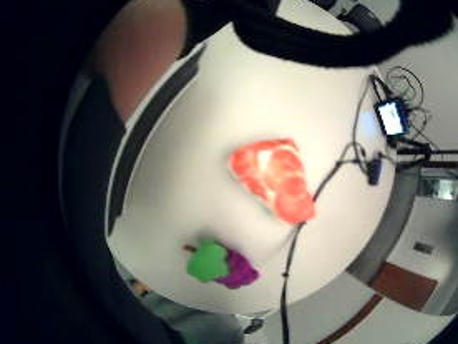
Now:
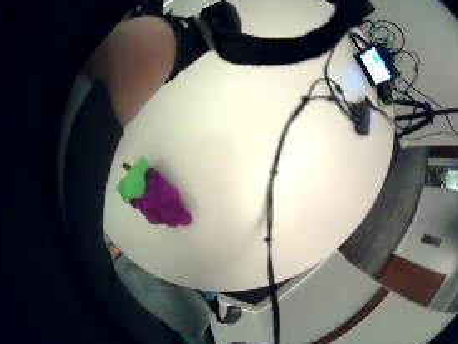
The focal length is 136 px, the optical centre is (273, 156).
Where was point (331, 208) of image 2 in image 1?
[343, 244]
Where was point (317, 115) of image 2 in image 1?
[343, 175]
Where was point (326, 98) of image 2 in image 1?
[352, 162]
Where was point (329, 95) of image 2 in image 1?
[354, 158]
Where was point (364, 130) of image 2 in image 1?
[375, 181]
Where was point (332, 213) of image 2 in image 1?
[344, 247]
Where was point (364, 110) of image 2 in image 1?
[377, 166]
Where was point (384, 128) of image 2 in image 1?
[388, 172]
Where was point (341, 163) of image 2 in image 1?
[354, 212]
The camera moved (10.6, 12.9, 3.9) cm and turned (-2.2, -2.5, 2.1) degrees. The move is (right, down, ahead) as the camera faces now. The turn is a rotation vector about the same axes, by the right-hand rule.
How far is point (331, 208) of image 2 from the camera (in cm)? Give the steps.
Match in image 1: (343, 244)
Lens distortion: too large to triangulate
Depth ≈ 28.7 cm
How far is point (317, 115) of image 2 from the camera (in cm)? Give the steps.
Match in image 1: (343, 175)
Lens distortion: too large to triangulate
Depth ≈ 28.0 cm
